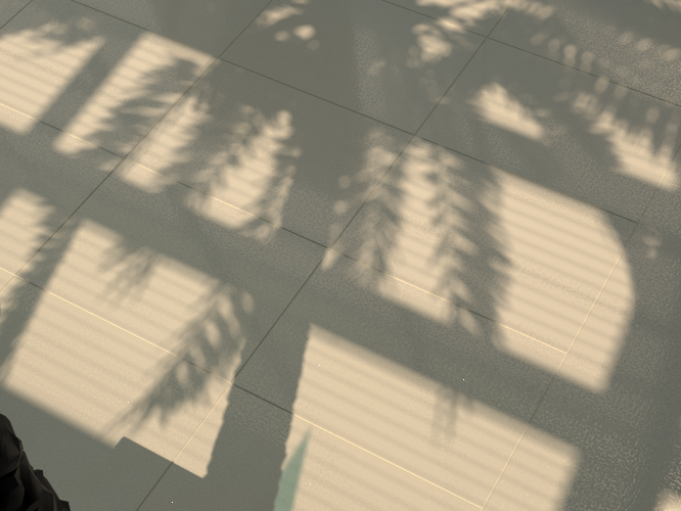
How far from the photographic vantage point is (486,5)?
5.22m

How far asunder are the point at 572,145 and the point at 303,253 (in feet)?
4.73

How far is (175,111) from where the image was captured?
466 centimetres

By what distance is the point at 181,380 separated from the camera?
11.9 feet

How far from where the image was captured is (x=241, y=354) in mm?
3722

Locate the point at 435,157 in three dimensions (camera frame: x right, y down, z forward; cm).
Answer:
(45, -45, 448)

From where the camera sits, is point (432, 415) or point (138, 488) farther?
point (432, 415)

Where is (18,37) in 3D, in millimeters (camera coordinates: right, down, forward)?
(-1694, -1118, 5019)

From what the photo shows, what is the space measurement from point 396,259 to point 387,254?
0.05m

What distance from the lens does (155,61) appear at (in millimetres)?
4901

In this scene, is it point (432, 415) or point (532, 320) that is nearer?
point (432, 415)

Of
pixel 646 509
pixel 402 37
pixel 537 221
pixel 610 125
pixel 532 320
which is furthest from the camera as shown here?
pixel 402 37

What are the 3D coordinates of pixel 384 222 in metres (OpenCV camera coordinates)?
(0.20, -0.14, 4.21)

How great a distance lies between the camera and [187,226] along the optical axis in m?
4.18

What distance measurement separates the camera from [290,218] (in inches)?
166

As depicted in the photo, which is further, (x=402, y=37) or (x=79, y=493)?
(x=402, y=37)

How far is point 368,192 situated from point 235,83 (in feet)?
3.26

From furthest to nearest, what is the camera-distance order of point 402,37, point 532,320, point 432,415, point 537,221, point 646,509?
point 402,37 > point 537,221 > point 532,320 > point 432,415 > point 646,509

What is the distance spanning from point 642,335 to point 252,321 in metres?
1.65

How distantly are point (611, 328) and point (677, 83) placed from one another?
160 cm

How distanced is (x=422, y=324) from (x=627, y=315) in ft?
2.86

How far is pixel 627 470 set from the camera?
3.39 m

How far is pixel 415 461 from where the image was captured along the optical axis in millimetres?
3401
